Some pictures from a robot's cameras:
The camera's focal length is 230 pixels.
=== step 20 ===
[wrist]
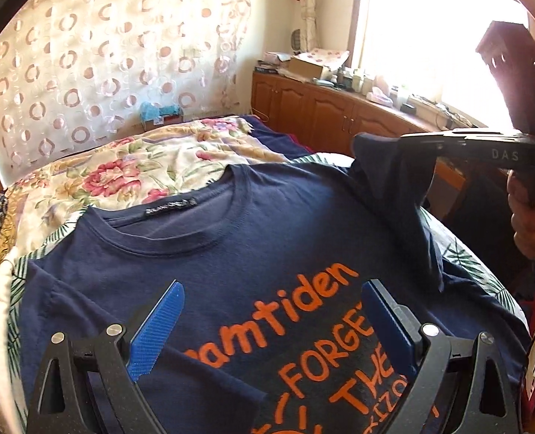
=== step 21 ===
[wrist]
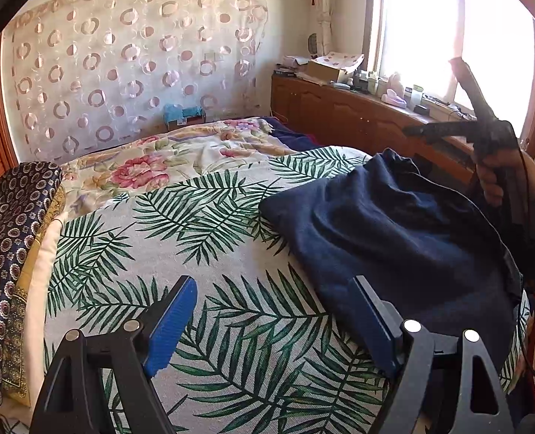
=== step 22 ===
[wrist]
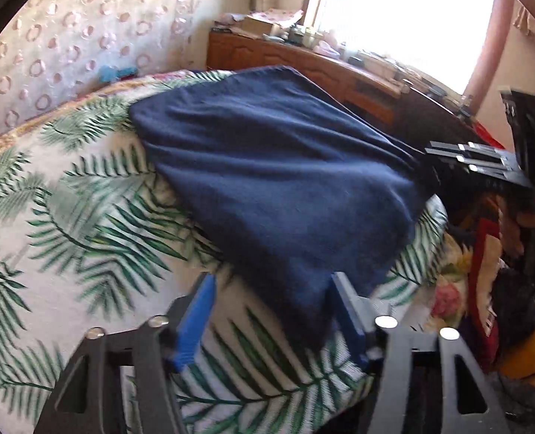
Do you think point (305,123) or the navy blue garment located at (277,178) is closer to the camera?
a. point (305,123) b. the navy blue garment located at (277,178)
b. the navy blue garment located at (277,178)
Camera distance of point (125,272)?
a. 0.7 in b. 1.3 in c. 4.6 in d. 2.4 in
c. 4.6 in
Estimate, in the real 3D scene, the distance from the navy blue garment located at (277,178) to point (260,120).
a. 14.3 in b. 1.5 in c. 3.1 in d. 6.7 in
c. 3.1 in
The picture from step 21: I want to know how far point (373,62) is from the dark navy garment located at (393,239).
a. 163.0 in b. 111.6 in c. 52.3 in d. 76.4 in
d. 76.4 in
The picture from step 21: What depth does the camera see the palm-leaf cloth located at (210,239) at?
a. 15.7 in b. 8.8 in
b. 8.8 in
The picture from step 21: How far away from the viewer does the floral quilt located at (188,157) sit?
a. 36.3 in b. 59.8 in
a. 36.3 in
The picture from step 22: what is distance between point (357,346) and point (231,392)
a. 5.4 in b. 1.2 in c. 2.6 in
c. 2.6 in
